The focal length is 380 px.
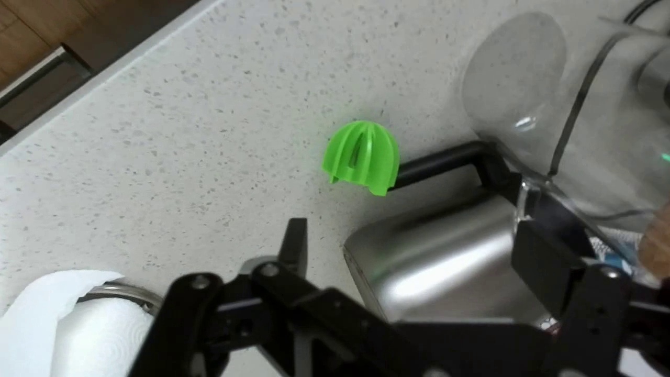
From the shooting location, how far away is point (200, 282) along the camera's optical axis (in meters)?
0.105

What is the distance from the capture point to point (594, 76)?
0.338 m

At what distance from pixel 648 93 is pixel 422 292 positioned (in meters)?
0.275

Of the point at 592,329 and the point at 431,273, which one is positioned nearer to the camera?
the point at 592,329

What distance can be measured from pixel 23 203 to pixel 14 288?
3.66 inches

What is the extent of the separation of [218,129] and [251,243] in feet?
0.404

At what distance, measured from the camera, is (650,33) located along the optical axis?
345 mm

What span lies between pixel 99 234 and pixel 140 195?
0.169 ft

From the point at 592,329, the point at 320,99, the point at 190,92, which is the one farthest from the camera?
the point at 320,99

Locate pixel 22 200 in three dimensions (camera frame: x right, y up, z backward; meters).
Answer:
(-0.225, -0.007, -0.275)

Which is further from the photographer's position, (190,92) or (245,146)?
(245,146)

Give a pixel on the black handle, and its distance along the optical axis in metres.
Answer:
[439, 164], 0.335 metres

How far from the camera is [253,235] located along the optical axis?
35.6 cm

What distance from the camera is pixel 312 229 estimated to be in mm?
372

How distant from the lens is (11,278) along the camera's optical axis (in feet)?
1.021

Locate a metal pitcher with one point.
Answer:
(434, 262)

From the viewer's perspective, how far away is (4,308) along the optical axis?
32.5 centimetres

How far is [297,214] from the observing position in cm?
35.6

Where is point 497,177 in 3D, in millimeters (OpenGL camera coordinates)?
(140, 11, -339)
